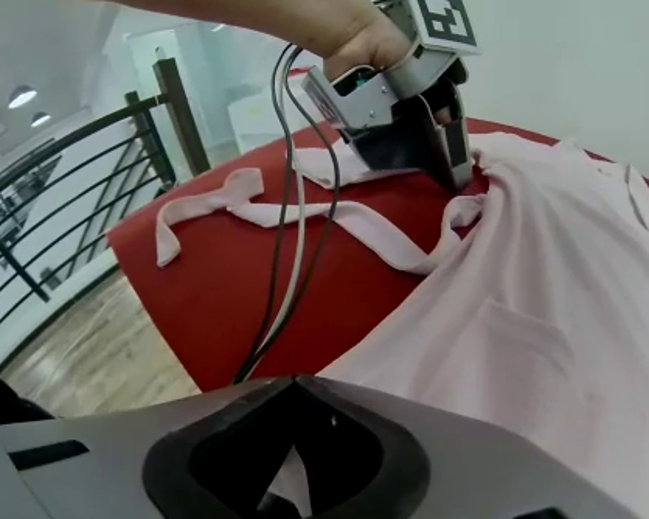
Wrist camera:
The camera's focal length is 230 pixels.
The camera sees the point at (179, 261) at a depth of 19.5 centimeters.
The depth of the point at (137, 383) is 78.7 centimeters.
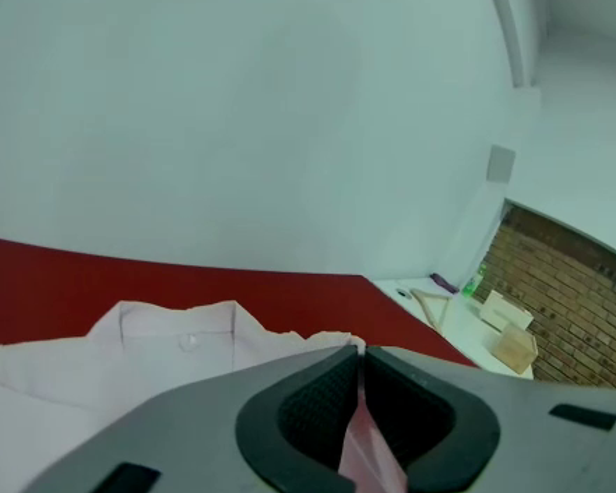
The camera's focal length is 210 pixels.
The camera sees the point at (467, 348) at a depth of 43.1 centimeters.
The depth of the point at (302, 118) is 36.8 centimeters.
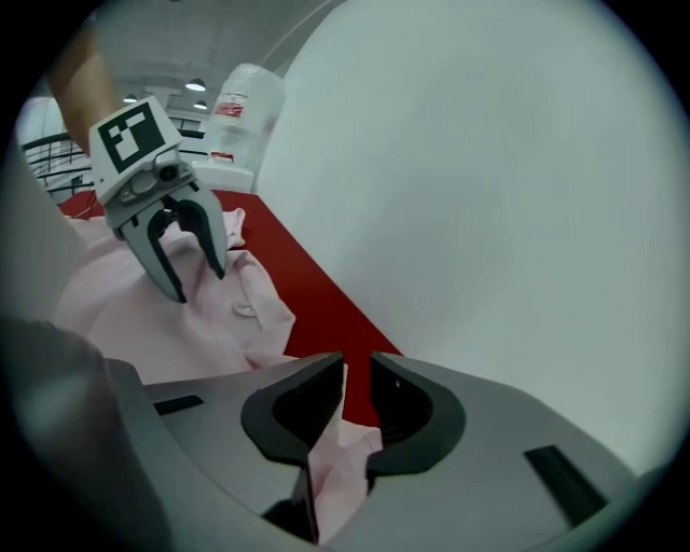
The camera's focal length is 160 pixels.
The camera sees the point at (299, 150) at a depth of 42.3 centimeters.
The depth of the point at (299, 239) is 43.7 centimeters.
